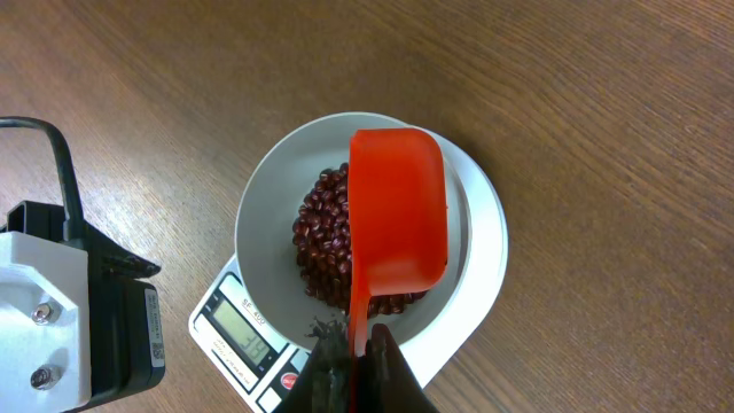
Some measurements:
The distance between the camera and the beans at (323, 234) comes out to 225 millimeters.
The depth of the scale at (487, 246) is 207 millimeters.
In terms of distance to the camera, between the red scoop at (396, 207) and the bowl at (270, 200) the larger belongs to the bowl.
